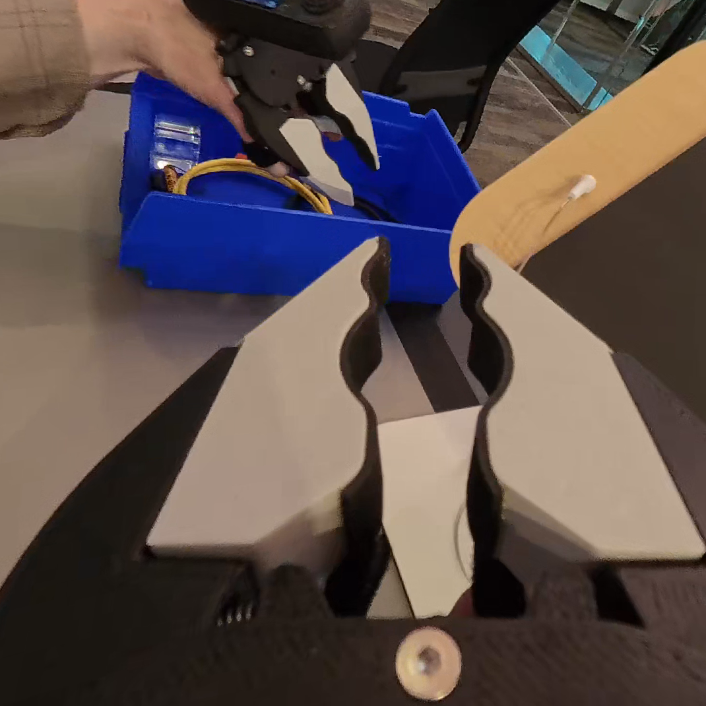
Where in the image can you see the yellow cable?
[233,167]

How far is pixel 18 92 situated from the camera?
343mm

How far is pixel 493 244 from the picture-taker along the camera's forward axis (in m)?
0.291

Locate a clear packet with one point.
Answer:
[176, 138]

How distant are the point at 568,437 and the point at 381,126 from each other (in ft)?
1.784

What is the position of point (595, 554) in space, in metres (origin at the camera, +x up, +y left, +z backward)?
(-0.023, -0.029, -0.062)

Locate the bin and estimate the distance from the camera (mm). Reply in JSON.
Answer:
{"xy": [272, 247], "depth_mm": 401}

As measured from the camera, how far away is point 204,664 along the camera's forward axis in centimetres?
5.5

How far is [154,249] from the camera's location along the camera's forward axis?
1.259 ft

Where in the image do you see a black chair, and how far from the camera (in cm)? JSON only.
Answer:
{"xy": [498, 21], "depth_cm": 112.2}

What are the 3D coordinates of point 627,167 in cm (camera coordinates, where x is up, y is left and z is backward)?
(10.5, -15.5, -27.0)

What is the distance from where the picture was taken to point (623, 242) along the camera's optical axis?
259mm

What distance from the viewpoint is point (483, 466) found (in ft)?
0.242

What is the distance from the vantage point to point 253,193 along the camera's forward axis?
53.2 centimetres

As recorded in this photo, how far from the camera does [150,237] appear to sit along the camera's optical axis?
37.3 centimetres
